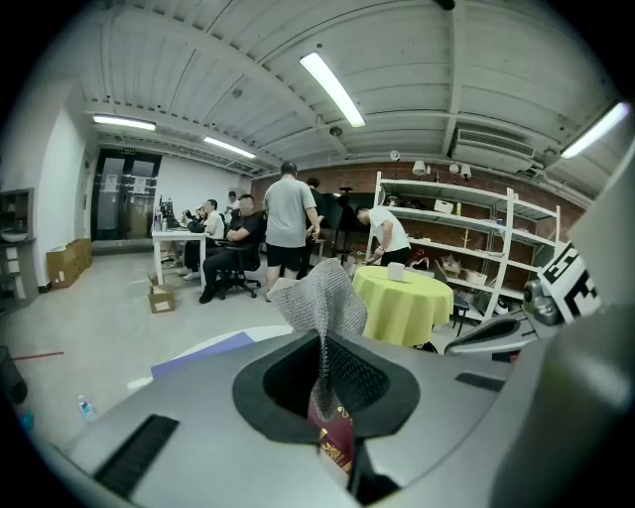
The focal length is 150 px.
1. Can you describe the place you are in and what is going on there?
I am in a large workroom with a white beamed ceiling, strip lights and a pale floor. Some people are sitting at a white desk, while others stand nearby, one of them leaning over by a round covered table. White shelving stands along a brick wall, and a few cardboard boxes are on the floor.
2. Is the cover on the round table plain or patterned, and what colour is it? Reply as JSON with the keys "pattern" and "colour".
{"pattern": "plain", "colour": "yellow-green"}
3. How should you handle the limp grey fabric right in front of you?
Pinch a fold of it firmly and lift it slowly, since it is soft and will droop and change shape as it moves.
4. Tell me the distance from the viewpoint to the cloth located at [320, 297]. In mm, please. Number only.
115
